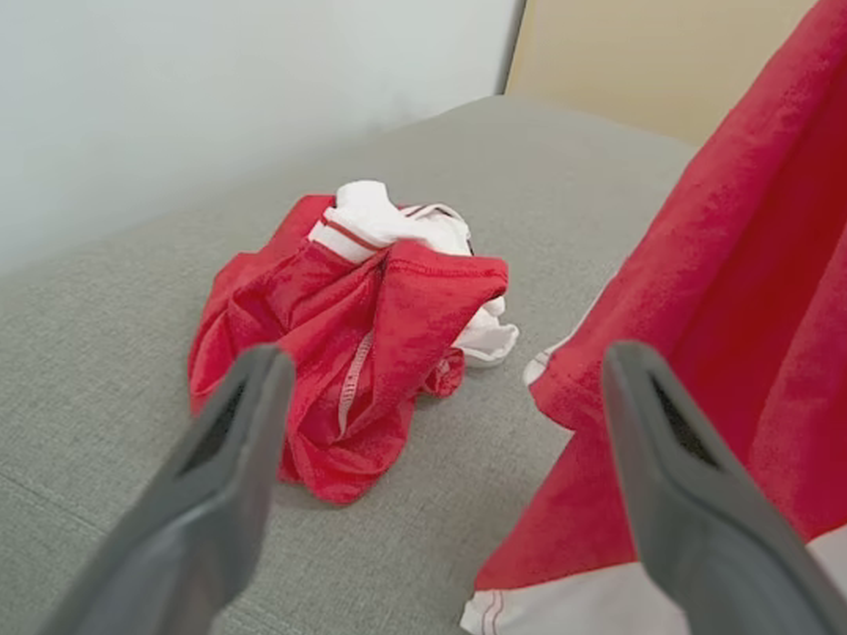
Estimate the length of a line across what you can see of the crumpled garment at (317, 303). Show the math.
Physical size ~ 11.8 cm
Edge pixels: (263, 248), (415, 403)
Size in the image = sqrt((415 - 263)**2 + (403 - 248)**2) = 217 px
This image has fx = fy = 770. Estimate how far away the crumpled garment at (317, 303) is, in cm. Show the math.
Distance = focal length * physical size / size in the image = 770 * 11.8 / 217 = 41.9 cm
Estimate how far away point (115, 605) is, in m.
0.068
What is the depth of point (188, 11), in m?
0.737
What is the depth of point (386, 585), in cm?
34.8
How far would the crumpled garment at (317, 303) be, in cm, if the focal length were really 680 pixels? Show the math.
Distance = focal length * physical size / size in the image = 680 * 11.8 / 217 = 37.0 cm
